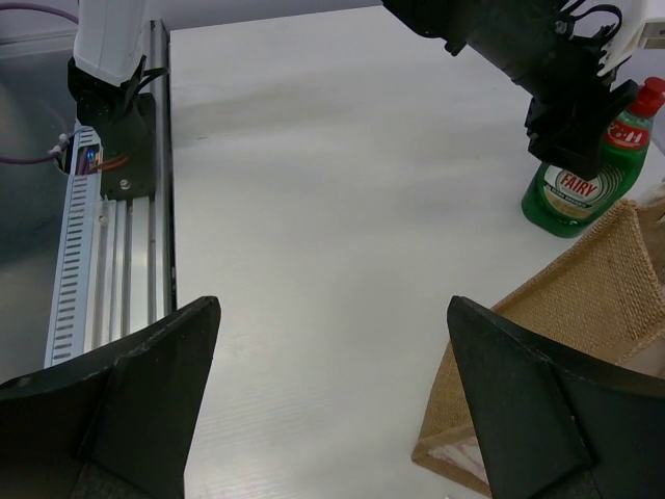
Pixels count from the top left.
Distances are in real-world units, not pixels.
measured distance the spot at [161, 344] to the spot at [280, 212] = 436 mm
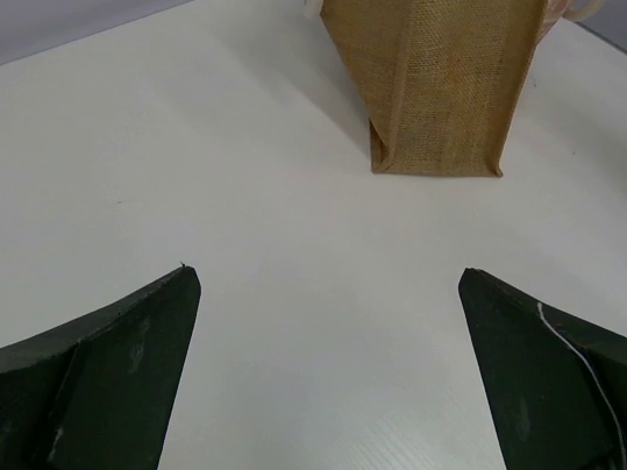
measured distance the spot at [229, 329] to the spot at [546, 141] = 424 mm
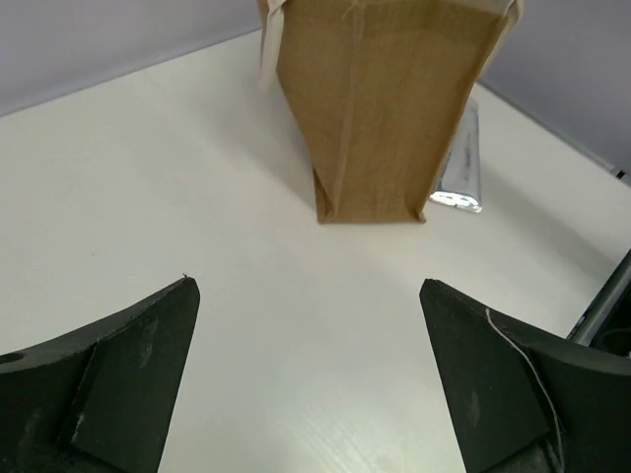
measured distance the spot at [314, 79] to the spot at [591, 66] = 547 mm
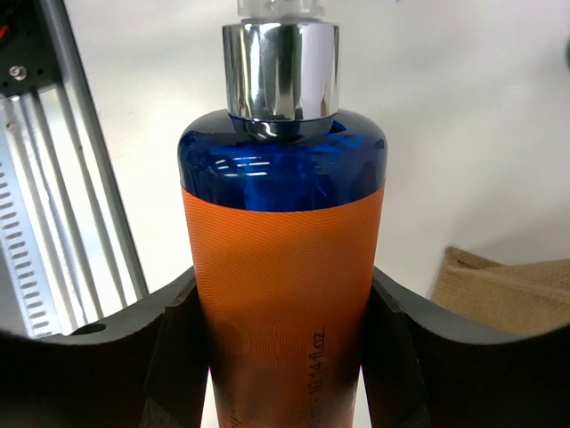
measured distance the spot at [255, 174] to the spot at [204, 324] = 59 mm
